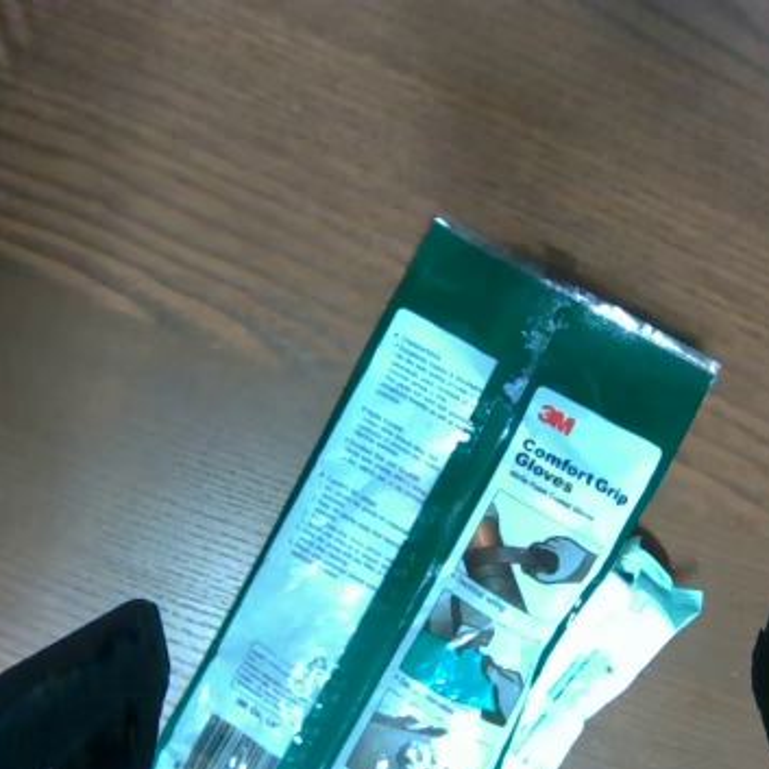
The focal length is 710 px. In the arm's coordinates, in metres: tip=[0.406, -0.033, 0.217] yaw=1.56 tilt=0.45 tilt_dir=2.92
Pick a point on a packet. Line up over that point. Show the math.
Packet: pixel (517, 410)
Spot straight below the gripper: (403, 462)
Error right in the image ≈ 0.047 m
Error up in the image ≈ 0.023 m
Image right, in the arm's axes = (cos(yaw), sin(yaw)) = (cos(1.56), sin(1.56)) = (0.011, 1.000)
Image up, in the arm's axes = (-sin(yaw), cos(yaw)) = (-1.000, 0.011)
Move = error right · image right + error up · image up = 0.047 · (0.011, 1.000) + 0.023 · (-1.000, 0.011) = (-0.022, 0.047) m
Target = tip + move = (0.406, -0.033) + (-0.022, 0.047) = (0.384, 0.014) m
Length of the move = √((-0.022)² + 0.047²) = 0.052 m
Already lined up (within 0.02 m)? 0.052 ≥ 0.02, so no
